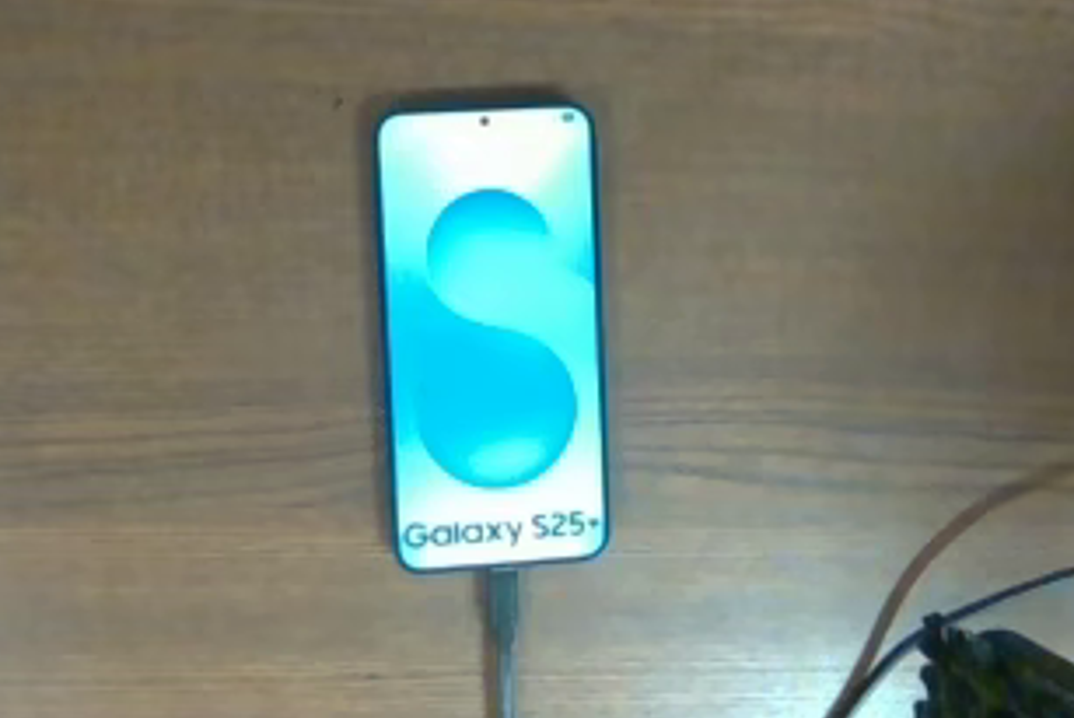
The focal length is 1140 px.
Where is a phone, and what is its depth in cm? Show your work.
Location: (491, 309)
Edges: (483, 109), (504, 564)
Size in the image = √((504 - 483)² + (564 - 109)²) = 455 px
Actual size ≈ 15.7 cm
Distance from the camera = focal length · actual size / size in the image = 1140 · 15.7 / 455 = 39.3 cm
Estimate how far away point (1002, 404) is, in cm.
42.3
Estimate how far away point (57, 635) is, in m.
0.388
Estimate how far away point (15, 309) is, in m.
0.379
